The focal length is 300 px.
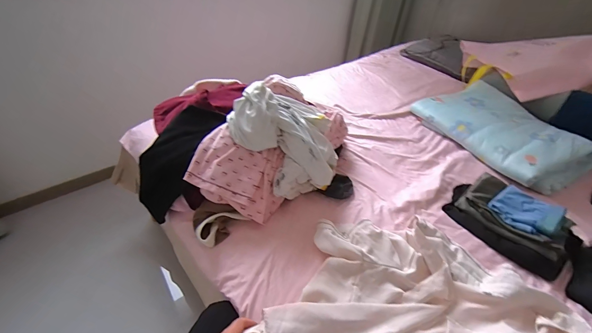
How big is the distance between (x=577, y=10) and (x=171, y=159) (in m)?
2.02

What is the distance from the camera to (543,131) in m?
1.00

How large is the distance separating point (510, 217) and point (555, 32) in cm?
144.8

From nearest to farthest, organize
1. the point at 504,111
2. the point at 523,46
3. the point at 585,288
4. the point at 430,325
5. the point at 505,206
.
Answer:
the point at 430,325, the point at 585,288, the point at 505,206, the point at 504,111, the point at 523,46

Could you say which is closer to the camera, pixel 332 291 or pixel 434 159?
pixel 332 291

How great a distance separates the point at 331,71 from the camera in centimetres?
149.5

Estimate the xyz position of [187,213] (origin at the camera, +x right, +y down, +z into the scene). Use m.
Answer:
(-0.286, 0.125, 0.790)

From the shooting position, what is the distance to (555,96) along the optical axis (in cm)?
112.9

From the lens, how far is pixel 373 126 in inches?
44.62

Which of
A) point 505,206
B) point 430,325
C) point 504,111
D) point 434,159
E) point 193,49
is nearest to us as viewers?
point 430,325

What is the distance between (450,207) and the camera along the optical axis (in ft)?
2.67

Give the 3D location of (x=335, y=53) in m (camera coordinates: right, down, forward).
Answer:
(0.284, -0.802, 2.122)

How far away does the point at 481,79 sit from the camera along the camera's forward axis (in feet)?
4.14

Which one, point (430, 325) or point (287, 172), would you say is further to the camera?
point (287, 172)

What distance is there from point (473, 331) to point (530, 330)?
122mm

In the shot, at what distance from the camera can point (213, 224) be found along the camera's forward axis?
0.71 meters

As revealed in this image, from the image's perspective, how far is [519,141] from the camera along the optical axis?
95.3 cm

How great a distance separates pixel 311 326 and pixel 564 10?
1.98 meters

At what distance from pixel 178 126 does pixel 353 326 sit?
0.62 m

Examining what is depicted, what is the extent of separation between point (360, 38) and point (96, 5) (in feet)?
4.95

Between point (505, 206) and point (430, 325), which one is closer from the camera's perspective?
point (430, 325)

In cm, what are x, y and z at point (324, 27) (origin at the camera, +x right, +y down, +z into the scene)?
(19.2, -92.7, 199.4)

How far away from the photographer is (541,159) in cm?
87.7
